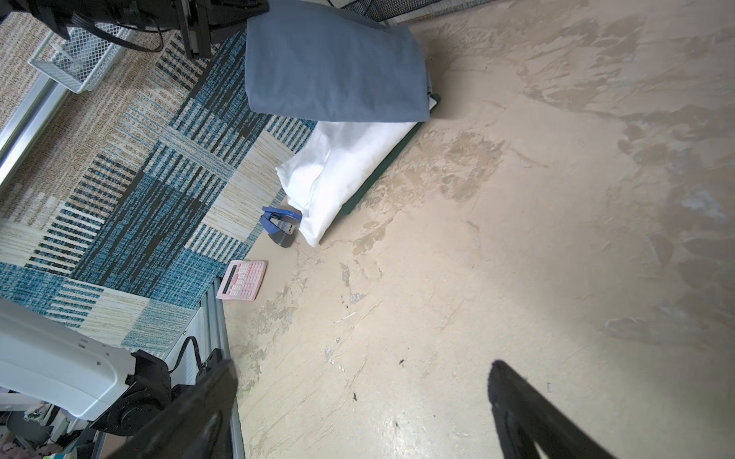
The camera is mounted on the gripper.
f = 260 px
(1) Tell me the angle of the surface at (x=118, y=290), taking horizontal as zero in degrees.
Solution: 89
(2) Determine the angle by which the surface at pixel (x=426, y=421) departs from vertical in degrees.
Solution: 90
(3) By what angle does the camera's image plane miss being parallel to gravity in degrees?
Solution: 41
